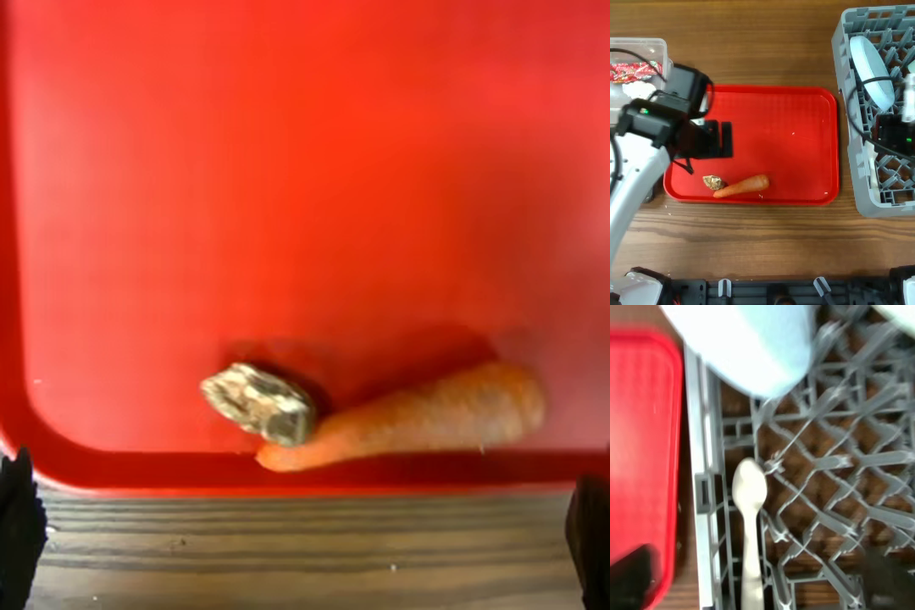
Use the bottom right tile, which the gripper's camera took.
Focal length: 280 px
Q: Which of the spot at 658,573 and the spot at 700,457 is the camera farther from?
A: The spot at 658,573.
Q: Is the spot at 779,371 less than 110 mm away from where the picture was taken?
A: No.
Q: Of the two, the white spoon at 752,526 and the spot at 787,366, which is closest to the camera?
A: The spot at 787,366.
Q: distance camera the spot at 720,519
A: Approx. 285 mm.
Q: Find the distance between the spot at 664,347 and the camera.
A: Approx. 298 mm.
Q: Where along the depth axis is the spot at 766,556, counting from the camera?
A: Approx. 282 mm.
